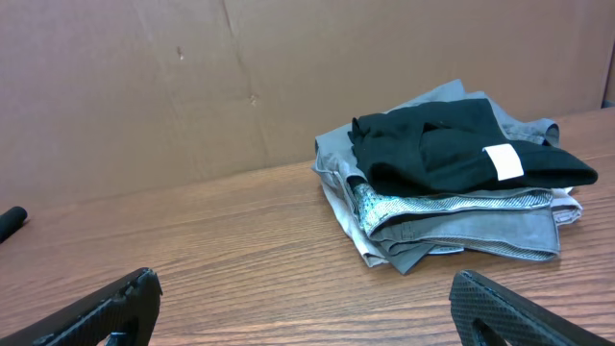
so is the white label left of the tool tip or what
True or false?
false
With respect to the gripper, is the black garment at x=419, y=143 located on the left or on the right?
right
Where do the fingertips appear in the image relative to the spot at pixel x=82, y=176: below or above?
below
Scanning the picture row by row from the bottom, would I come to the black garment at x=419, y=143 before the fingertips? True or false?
false
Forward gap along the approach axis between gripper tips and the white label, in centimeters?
21.2 centimetres
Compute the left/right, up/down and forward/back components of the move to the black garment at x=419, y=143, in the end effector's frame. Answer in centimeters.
12.1 centimetres to the right, then 3.9 centimetres down, then 24.4 centimetres forward
